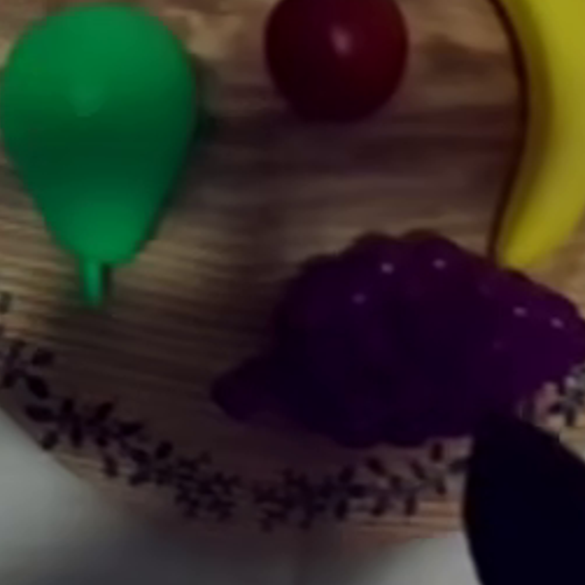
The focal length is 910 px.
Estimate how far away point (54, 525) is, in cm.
30.1
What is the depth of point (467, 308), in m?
0.268
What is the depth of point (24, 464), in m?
0.301
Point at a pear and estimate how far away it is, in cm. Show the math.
Pixel: (96, 101)
Edges: (50, 18), (158, 217)
Span in pixels = sqrt((158 - 50)**2 + (217 - 18)**2) = 226 px
Real span ~ 6.8 cm
Distance from the camera = focal length * real span / span in pixels = 910 * 6.8 / 226 = 27.4 cm
